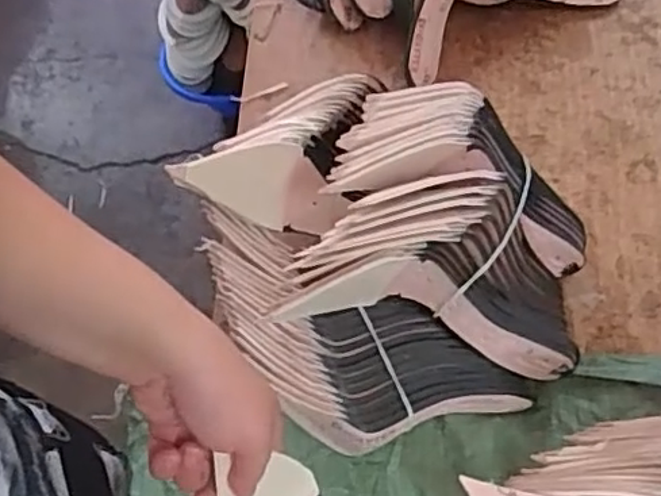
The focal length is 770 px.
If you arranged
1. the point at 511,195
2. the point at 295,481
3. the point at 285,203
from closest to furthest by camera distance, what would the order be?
the point at 295,481 → the point at 511,195 → the point at 285,203

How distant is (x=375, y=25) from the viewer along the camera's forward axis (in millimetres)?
801

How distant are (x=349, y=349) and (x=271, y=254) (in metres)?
0.11

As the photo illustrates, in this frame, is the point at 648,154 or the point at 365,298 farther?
the point at 648,154

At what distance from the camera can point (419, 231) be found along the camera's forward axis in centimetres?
53.7

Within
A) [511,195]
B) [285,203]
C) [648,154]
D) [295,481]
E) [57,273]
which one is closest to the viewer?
[57,273]

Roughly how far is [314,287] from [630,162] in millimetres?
355

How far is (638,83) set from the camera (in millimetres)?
752

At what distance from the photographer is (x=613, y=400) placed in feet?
1.95

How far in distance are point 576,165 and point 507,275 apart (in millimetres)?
202

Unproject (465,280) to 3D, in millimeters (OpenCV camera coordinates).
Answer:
(100, 24, 564)

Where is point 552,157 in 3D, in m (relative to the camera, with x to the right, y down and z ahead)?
(0.213, -0.087, 0.729)

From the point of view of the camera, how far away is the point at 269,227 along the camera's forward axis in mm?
633

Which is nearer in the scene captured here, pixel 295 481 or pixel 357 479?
pixel 295 481

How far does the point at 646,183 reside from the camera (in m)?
0.70

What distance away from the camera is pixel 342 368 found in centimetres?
58.0

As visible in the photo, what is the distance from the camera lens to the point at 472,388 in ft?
1.90

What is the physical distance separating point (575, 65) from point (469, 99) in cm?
22.1

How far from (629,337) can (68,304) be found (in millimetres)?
454

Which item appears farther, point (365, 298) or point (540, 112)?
point (540, 112)

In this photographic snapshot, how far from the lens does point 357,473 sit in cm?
60.9

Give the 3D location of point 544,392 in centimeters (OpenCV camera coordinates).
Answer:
(17.1, 11.6, 60.7)

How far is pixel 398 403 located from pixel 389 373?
0.076 ft
